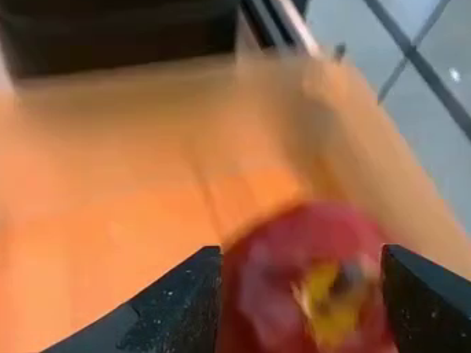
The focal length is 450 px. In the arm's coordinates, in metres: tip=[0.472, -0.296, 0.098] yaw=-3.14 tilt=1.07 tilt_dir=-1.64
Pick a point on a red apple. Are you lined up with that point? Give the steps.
Red apple: at (308, 280)
Spot straight below the gripper: (295, 288)
Gap right in the picture ≈ 0.003 m
Gap up in the picture ≈ 0.002 m
Picture right, in the arm's axes = (cos(yaw), sin(yaw)) = (cos(-3.14), sin(-3.14)) = (-1.000, -0.002)
Picture up, in the arm's axes = (-sin(yaw), cos(yaw)) = (0.002, -1.000)
Move = gap right × picture right + gap up × picture up = 0.003 × (-1.000, -0.002) + 0.002 × (0.002, -1.000) = (-0.003, -0.002) m
Target = tip + move = (0.472, -0.296) + (-0.003, -0.002) = (0.469, -0.298) m
Length of the move = √((-0.003)² + (-0.002)²) = 0.004 m
Lined up (within 0.02 m)? 0.004 < 0.02, so yes
